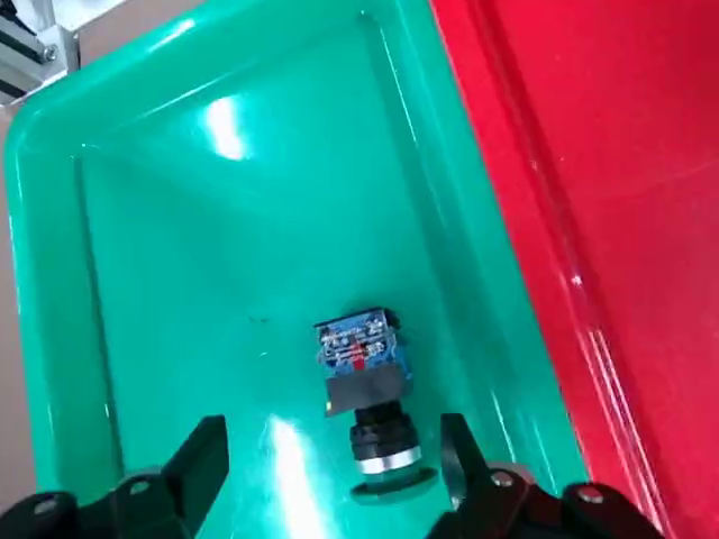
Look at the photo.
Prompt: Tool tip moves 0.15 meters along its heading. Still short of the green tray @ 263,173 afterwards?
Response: no

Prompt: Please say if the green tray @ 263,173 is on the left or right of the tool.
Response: left

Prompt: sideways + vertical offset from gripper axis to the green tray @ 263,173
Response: 0.046 meters to the left; 0.099 meters up

